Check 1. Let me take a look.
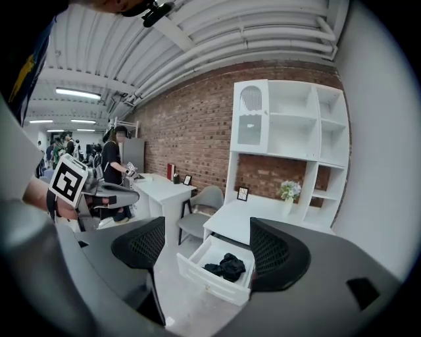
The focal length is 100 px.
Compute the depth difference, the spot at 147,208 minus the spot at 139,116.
Approximately -32.1 inches.
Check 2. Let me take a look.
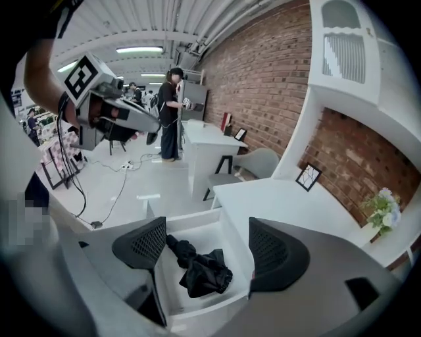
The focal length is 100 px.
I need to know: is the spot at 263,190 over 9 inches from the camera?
Yes.
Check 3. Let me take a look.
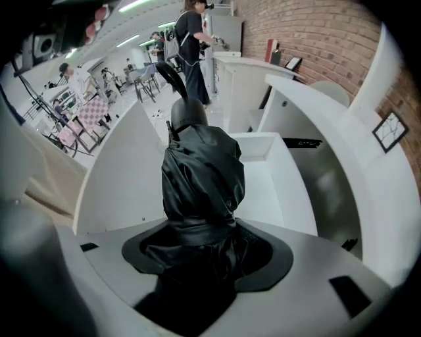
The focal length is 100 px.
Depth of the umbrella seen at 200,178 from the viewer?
Approximately 3.0 inches.
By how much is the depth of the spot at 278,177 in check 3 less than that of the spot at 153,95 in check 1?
63.3 inches.
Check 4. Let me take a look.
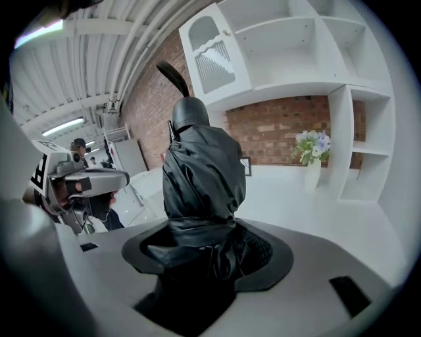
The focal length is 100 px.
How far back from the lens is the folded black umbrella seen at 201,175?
Approximately 3.1 inches.
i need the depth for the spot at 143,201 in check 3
Approximately 6.4 inches.
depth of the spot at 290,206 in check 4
Approximately 14.4 inches.
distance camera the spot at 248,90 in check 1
Approximately 27.1 inches.
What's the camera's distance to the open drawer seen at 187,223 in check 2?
Approximately 15.4 inches.
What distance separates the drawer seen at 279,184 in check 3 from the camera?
Approximately 8.1 inches.
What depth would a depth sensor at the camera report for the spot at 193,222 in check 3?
Approximately 3.0 inches.
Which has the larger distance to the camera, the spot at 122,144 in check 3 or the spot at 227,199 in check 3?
The spot at 122,144 in check 3.
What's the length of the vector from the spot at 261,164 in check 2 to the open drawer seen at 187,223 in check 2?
Approximately 30.0 inches.
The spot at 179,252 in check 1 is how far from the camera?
Approximately 40.6 inches.
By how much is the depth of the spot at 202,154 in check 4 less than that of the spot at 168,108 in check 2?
45.0 inches.
